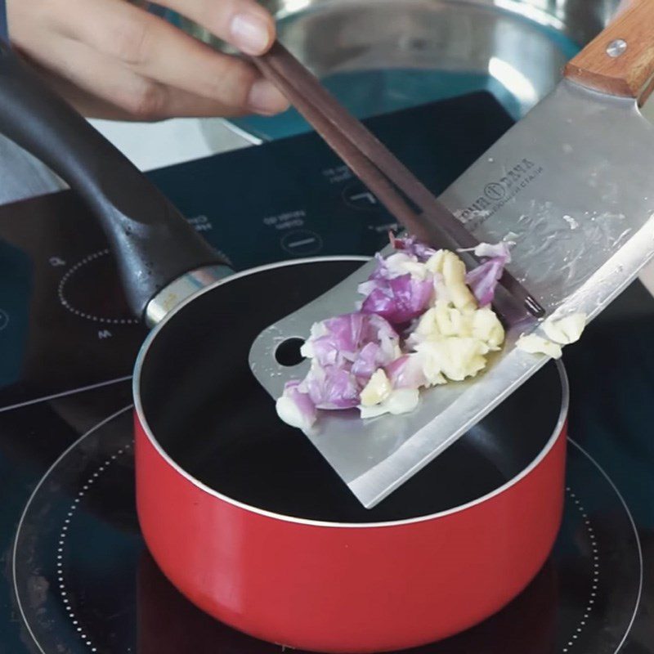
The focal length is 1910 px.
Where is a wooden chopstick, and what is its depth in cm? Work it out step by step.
Location: (379, 166)
Edge pixels: (264, 55), (541, 315)
Size in the image = √((541 - 264)² + (315 - 55)²) = 380 px
Physical size ≈ 14.0 cm
Depth = focal length · physical size / size in the image = 1910 · 14.0 / 380 = 70.4 cm
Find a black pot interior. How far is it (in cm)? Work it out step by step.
Location: (277, 453)
Edge pixels: (143, 368), (522, 469)
Size in the image = √((522 - 143)² + (469 - 368)²) = 392 px
Physical size ≈ 15.0 cm
Depth = focal length · physical size / size in the image = 1910 · 15.0 / 392 = 73.1 cm
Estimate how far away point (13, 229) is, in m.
0.857
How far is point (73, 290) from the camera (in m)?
0.822
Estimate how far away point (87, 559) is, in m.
0.700
